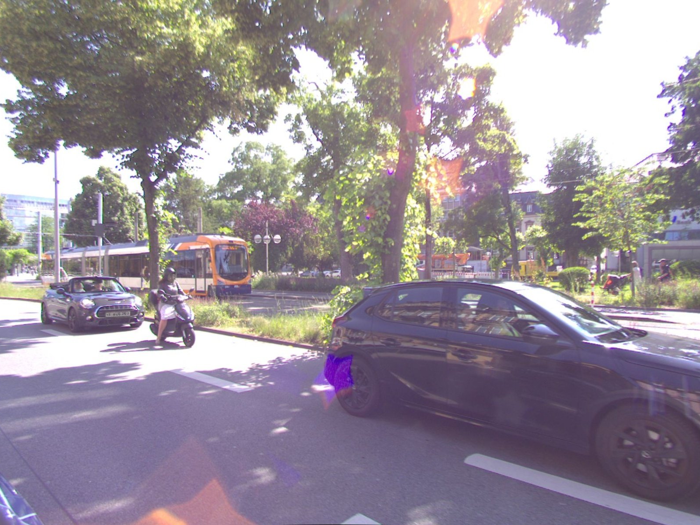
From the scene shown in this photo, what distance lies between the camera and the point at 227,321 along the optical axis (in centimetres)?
1216

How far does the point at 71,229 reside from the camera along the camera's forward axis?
5668 centimetres

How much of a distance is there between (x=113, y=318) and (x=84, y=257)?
26.1 meters

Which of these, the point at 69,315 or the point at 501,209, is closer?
the point at 69,315

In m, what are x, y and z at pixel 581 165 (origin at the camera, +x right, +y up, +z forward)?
(19.91, 8.17, 38.13)

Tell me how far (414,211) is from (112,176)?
62.4 metres

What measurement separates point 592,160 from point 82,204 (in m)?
60.3

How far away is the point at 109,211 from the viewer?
5831 cm

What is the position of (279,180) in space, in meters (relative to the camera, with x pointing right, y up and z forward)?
(-10.19, 11.54, 62.64)

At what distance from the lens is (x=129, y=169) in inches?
538

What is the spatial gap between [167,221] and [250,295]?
9486mm

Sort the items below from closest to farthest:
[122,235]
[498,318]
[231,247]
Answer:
[498,318]
[231,247]
[122,235]

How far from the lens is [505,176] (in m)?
46.2

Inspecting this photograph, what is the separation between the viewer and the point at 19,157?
12.8 meters

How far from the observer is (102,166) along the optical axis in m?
60.4

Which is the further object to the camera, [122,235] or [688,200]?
[122,235]

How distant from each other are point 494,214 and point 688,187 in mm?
17953

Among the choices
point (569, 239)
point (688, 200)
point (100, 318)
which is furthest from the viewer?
point (569, 239)

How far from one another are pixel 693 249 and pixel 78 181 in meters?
84.5

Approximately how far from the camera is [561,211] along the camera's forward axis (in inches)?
1597

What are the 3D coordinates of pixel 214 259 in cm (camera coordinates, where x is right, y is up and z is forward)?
(-669, 14, 2132)

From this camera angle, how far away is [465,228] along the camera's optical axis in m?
42.6

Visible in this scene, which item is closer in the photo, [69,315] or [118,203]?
[69,315]
